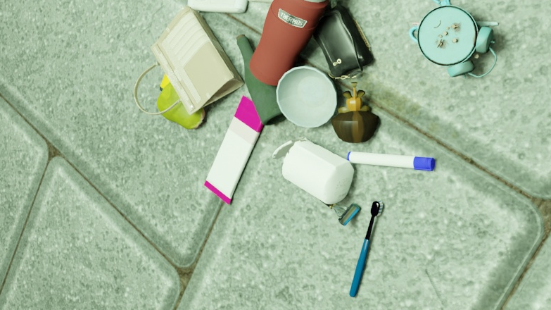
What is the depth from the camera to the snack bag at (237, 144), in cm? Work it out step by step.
Opposite edges: (253, 102), (214, 193)
Real size across the view ≈ 18.5 cm
Apparent size = sqrt((253 - 214)^2 + (193 - 102)^2) = 99 px
Focal length ≈ 650 px
Distance from the camera = focal length * real size / apparent size = 650 * 18.5 / 99 = 121.5 cm
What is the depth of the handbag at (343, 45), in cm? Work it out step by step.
Opposite edges: (326, 10), (353, 75)
Real size across the view ≈ 11.6 cm
Apparent size = sqrt((353 - 326)^2 + (75 - 10)^2) = 70 px
Distance from the camera = focal length * real size / apparent size = 650 * 11.6 / 70 = 107.7 cm
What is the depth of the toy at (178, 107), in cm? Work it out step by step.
Opposite edges: (161, 82), (204, 120)
Real size across the view ≈ 11.3 cm
Apparent size = sqrt((204 - 161)^2 + (120 - 82)^2) = 57 px
Distance from the camera = focal length * real size / apparent size = 650 * 11.3 / 57 = 128.9 cm
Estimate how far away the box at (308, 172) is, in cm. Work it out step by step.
Opposite edges: (278, 146), (349, 190)
Real size across the view ≈ 13.8 cm
Apparent size = sqrt((349 - 278)^2 + (190 - 146)^2) = 84 px
Distance from the camera = focal length * real size / apparent size = 650 * 13.8 / 84 = 106.8 cm
